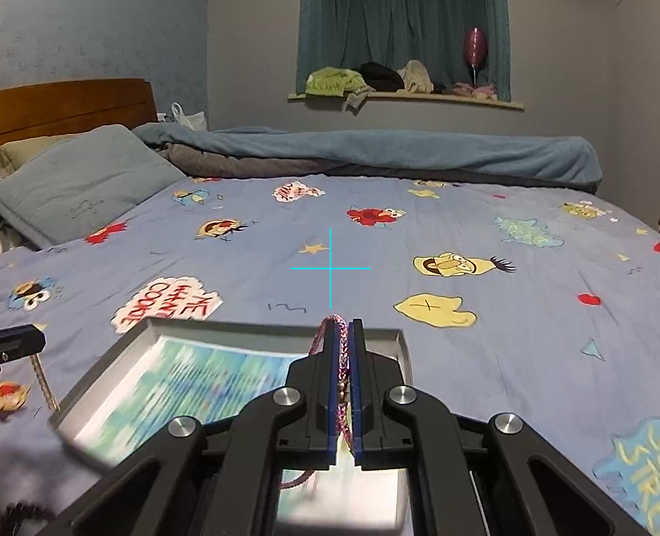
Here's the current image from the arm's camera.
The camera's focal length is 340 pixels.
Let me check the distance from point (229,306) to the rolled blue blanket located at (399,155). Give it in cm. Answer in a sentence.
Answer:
Going straight from point (229,306) to the rolled blue blanket located at (399,155) covers 84 centimetres.
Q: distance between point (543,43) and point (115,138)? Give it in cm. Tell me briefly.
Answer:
Point (543,43) and point (115,138) sit about 252 centimetres from each other.
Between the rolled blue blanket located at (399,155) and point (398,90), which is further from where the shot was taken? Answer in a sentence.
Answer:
Looking at point (398,90) and the rolled blue blanket located at (399,155), the one further back is point (398,90).
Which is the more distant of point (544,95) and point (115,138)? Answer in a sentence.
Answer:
Of point (544,95) and point (115,138), the one with the larger depth is point (544,95).
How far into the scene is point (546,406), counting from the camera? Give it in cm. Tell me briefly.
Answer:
Point (546,406) appears at a camera distance of 23 centimetres.
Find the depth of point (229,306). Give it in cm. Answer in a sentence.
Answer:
The estimated depth of point (229,306) from the camera is 43 centimetres.
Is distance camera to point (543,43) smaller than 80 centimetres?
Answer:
nope
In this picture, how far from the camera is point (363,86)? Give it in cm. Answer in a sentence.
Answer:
From the viewpoint of this photo, point (363,86) is 195 centimetres away.
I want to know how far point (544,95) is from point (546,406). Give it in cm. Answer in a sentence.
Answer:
The segment joining point (544,95) and point (546,406) has a length of 231 centimetres.
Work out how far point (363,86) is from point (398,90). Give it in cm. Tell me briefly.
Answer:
The distance of point (363,86) from point (398,90) is about 26 centimetres.
